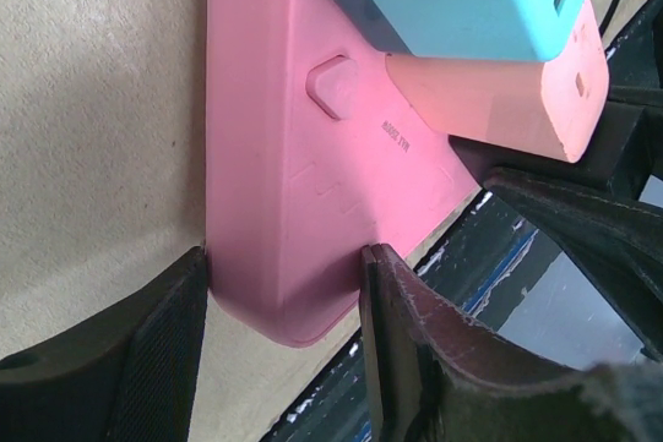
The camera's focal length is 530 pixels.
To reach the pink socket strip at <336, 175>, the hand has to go right.
